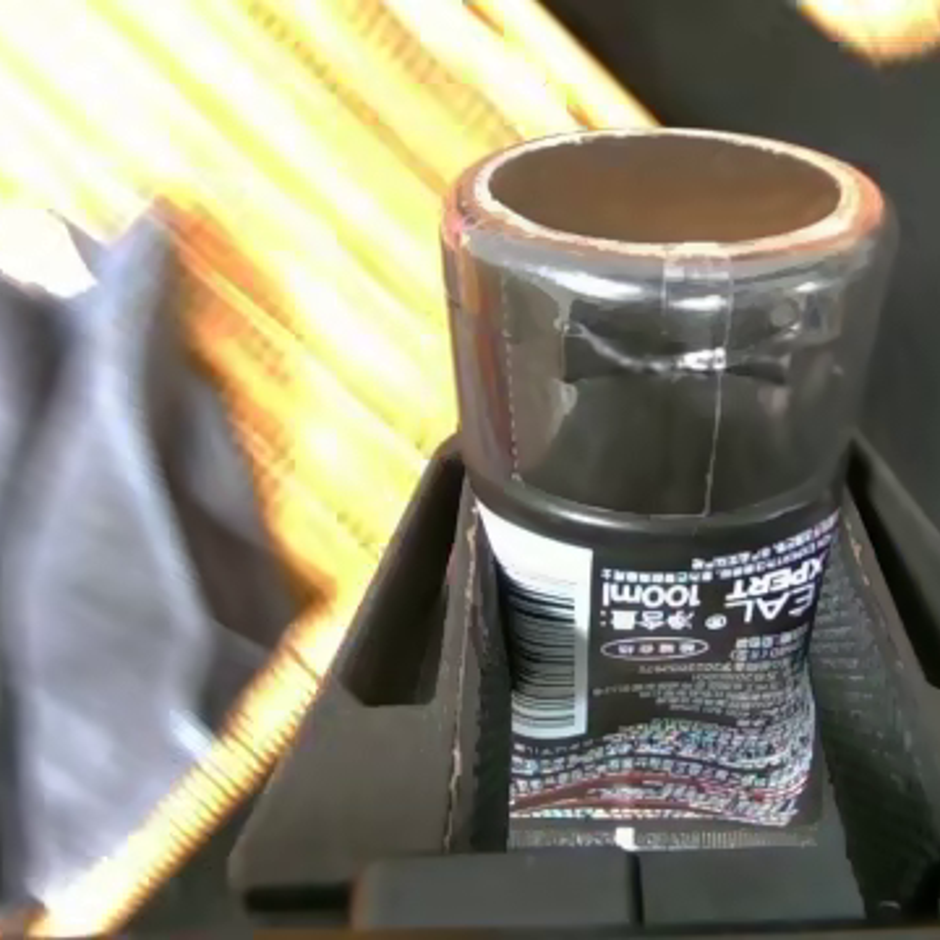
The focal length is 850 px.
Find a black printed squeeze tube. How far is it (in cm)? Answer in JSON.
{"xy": [667, 257], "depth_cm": 7.2}
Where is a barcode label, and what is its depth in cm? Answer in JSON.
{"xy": [544, 565], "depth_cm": 9.1}
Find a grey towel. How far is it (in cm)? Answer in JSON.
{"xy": [92, 630], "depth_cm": 20.4}
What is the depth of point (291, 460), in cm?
24.9
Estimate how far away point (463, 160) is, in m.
0.241
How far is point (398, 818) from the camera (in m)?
0.066
